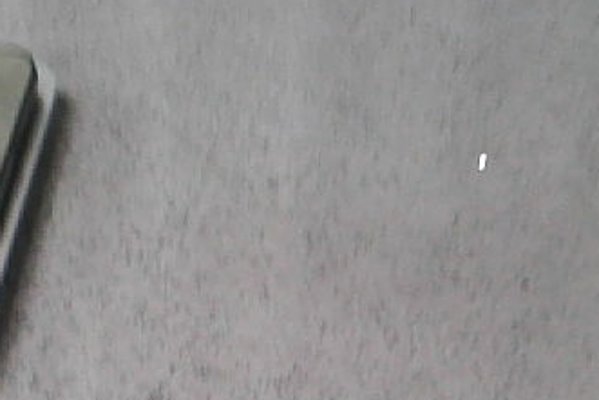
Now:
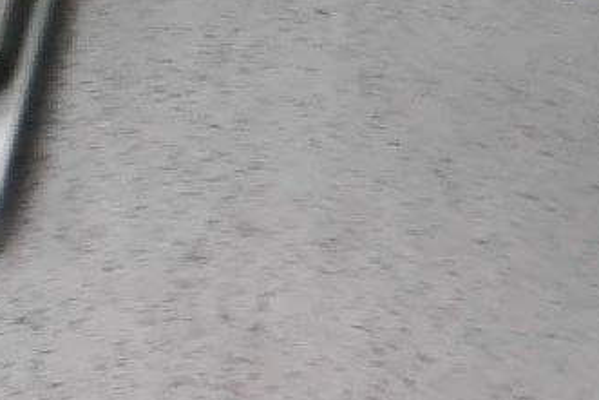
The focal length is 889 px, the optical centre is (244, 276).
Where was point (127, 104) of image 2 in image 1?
[96, 266]
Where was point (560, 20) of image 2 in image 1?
[477, 183]
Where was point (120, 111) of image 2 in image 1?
[89, 272]
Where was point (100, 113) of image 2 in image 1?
[74, 274]
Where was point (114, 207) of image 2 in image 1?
[84, 357]
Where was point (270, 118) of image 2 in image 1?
[224, 274]
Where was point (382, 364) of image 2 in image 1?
out of view
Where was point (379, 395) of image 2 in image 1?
out of view
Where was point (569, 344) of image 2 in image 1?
out of view
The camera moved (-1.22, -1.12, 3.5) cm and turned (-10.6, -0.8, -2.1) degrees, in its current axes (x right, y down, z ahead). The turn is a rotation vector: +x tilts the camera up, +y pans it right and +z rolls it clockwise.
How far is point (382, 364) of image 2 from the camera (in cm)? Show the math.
Same point in image 1: out of view, so can't triangulate
Estimated depth ~ 30.4 cm
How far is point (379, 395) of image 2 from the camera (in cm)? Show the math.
Same point in image 1: out of view, so can't triangulate
Estimated depth ~ 29.8 cm
